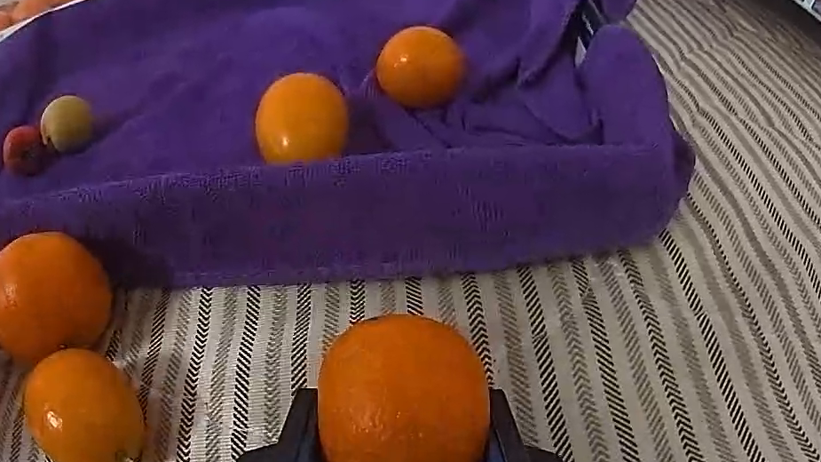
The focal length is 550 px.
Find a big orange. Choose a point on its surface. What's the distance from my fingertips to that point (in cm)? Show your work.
Where the fingertips would meet: at (404, 416), depth ≈ 12.9 cm
Big orange: at (400, 381), depth ≈ 9.9 cm
Ahead = object depth - fingertip depth = 9.9 - 12.9 = -3.0 cm
Right of the fingertips ≈ -0.1 cm
Down from the fingertips ≈ -1.5 cm
Total distance = √(ahead² + right² + down²) = √((-3.0)² + (-0.1)² + (-1.5)²) = 3.4 cm
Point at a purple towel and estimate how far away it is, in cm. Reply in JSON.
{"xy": [548, 156], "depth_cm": 13.0}
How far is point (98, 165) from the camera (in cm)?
20.9
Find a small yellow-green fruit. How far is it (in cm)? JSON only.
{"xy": [66, 124], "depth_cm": 21.0}
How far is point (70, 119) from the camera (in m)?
0.21
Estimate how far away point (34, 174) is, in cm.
21.6
